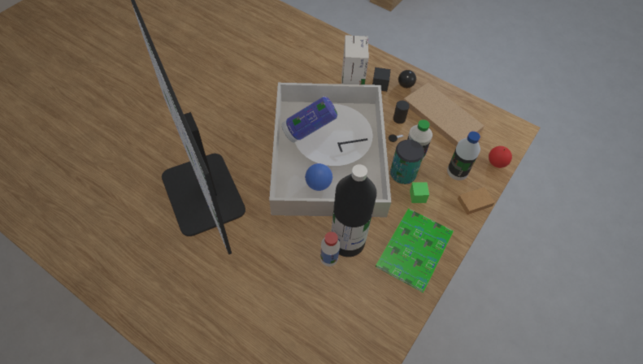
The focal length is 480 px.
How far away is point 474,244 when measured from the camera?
189.0 cm

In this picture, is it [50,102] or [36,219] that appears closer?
[36,219]

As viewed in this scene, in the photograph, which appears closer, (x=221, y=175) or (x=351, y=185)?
(x=351, y=185)

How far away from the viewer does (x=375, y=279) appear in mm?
1159

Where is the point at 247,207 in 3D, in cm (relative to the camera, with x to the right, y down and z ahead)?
(-19.2, 6.7, 125.7)

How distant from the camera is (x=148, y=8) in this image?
5.523 feet

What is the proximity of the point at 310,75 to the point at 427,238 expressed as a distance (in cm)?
65.0

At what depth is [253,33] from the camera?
1629mm

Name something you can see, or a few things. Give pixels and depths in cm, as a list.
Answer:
- cylinder [401, 112]: 138.6 cm
- box [442, 114]: 142.6 cm
- bottle [464, 157]: 124.1 cm
- book [414, 249]: 119.2 cm

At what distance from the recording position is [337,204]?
3.345ft

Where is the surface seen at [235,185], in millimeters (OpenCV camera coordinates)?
(-228, 10, 1282)

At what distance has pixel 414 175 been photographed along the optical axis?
1288mm

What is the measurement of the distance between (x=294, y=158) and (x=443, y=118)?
45.6 centimetres

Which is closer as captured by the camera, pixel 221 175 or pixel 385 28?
pixel 221 175

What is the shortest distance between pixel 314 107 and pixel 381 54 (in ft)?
1.481

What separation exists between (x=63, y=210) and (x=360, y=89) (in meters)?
0.864

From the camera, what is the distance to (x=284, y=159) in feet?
4.400

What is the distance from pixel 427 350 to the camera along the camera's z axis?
65.37 inches
